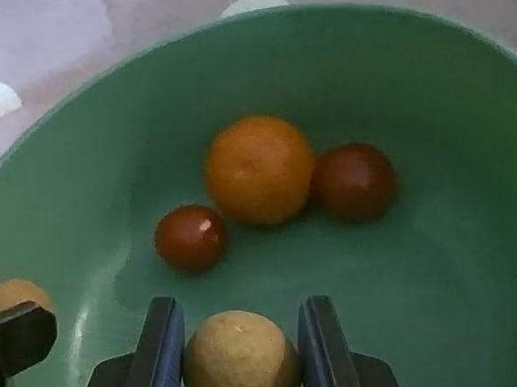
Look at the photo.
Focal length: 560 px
Identify which is larger in the physical world, the large orange fruit near x=261, y=159 or the brown round fruit near x=190, y=237.
Answer:
The large orange fruit
From the camera's point of view, does the large orange fruit near x=261, y=159 need to move closer or farther to get to the yellow-green fruit near x=241, y=363?
Answer:
Closer
To bring the brown round fruit near x=190, y=237 to the green bowl near x=482, y=285, should the robot move it toward the left or the right side of the image?
Answer:
Right
Determine if the green bowl near x=482, y=285 sits right or left of the yellow-green fruit near x=241, y=363 in the picture.
Answer:
Right
If someone dragged the yellow-green fruit near x=241, y=363 to the green bowl near x=482, y=285, would that drag bring the object closer to the camera or farther from it?
Answer:
Farther
